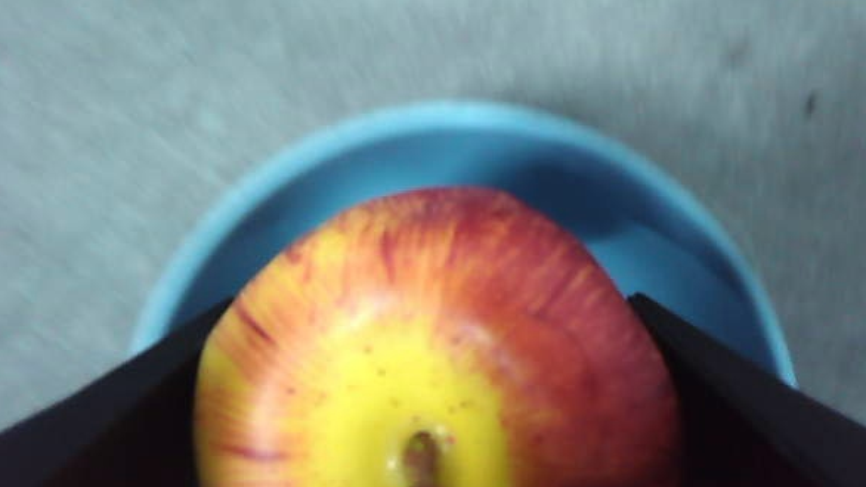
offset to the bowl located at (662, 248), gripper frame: right by 4.8 cm; up by 0.3 cm; forward by 2.1 cm
